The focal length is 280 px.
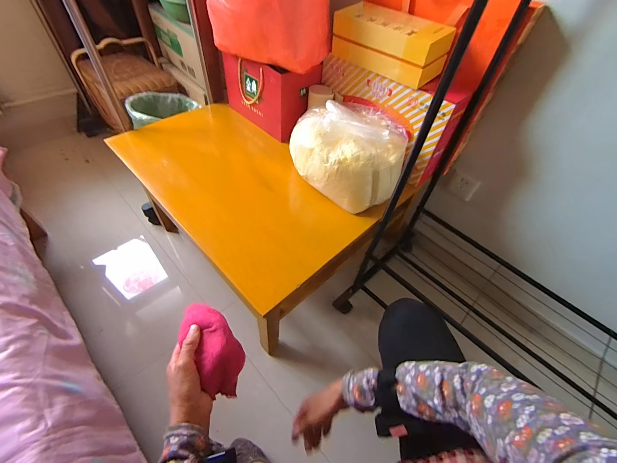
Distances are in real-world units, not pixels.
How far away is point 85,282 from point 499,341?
170.4 cm

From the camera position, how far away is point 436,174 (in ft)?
2.942

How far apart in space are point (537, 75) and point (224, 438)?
1.239m

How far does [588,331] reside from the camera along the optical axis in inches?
29.12

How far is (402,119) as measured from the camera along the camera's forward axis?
0.776m

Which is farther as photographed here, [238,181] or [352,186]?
[238,181]

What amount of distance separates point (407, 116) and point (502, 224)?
1.725 ft

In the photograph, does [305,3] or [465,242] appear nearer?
[305,3]

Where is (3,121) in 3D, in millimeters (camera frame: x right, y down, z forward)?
(-1454, -526, 1346)

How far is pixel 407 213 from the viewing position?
100.3cm

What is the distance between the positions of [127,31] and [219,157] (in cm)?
108.9

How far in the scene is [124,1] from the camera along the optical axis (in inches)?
51.37

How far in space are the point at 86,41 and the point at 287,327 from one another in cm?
98.0

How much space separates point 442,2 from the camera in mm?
666

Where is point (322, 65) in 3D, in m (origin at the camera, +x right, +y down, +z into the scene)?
(0.043, -0.515, 0.877)

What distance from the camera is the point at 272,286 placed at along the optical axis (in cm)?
58.2

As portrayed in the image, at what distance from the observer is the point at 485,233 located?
1009mm

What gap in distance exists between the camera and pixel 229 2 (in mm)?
690

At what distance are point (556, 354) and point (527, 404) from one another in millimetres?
602

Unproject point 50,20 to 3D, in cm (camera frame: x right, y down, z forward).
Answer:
(-111.2, -91.0, 121.8)

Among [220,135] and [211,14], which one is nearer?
[211,14]

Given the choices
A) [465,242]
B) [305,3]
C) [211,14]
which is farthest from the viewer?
[465,242]

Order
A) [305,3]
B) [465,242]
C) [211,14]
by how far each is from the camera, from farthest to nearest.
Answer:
[465,242], [211,14], [305,3]
